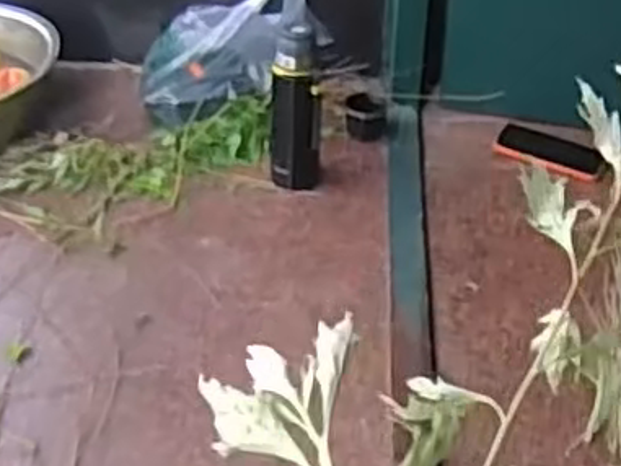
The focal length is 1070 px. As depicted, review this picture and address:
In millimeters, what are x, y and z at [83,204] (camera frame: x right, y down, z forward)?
(-324, -42, 1550)

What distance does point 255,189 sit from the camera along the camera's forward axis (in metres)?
1.547

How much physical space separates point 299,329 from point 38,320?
1.094 ft

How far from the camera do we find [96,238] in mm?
1484

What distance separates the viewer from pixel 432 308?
4.409 feet

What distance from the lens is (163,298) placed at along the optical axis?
1.384 m

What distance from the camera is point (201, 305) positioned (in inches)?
53.99

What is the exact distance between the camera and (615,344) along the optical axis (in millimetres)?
1240

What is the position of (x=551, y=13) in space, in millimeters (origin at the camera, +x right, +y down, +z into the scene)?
(368, -335, 1601)

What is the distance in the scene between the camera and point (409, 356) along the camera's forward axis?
126.8 centimetres

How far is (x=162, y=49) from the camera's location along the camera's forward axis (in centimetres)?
173.2

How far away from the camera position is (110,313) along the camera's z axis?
1.346m

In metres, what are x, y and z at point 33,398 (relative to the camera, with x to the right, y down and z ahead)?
(-0.320, 0.191, 1.263)

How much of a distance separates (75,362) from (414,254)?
456mm
